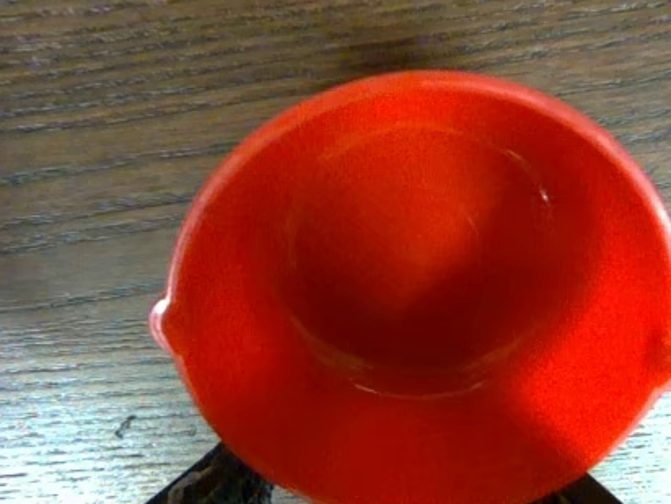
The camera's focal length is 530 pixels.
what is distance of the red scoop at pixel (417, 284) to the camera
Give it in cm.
8.5 cm
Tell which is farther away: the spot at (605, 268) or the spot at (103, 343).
The spot at (103, 343)
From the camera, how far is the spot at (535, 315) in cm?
8.1 cm
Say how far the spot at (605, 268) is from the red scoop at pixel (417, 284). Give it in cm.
2.9 cm
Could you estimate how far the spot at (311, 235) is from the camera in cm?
8.4 cm
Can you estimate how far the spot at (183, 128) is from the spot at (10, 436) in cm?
6.6 cm
